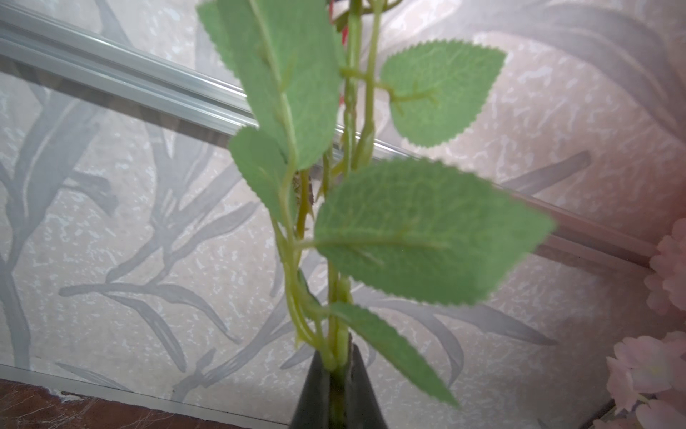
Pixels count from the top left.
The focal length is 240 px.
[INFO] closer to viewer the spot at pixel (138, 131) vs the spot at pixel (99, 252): the spot at pixel (138, 131)
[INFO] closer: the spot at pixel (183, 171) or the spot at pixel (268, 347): the spot at pixel (183, 171)
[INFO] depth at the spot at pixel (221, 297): 29 centimetres
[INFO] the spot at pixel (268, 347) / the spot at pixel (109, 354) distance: 21 centimetres
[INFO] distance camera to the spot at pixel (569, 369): 33 centimetres
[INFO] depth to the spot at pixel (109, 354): 32 centimetres
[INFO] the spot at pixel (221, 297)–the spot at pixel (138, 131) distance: 18 centimetres
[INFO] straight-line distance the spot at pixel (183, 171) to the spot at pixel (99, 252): 14 centimetres
